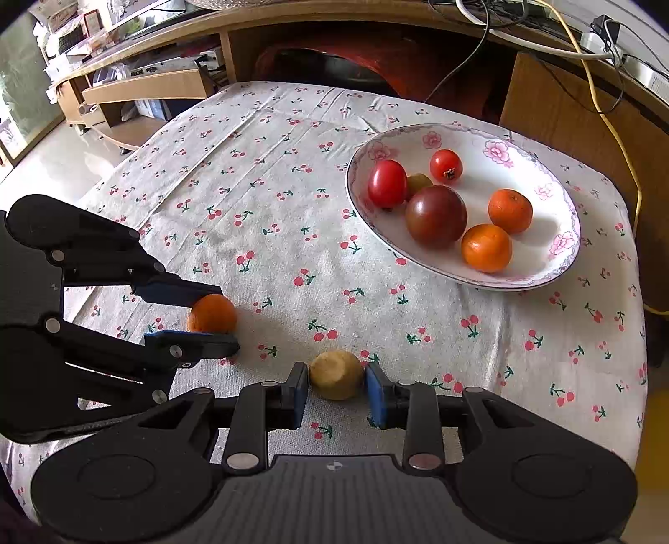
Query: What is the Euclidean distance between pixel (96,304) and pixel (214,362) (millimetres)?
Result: Approx. 128 mm.
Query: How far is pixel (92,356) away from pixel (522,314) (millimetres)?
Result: Approx. 239 mm.
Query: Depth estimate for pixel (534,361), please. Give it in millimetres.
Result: Approx. 161 mm.
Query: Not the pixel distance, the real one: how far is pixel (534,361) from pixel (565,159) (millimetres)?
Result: Approx. 254 mm.
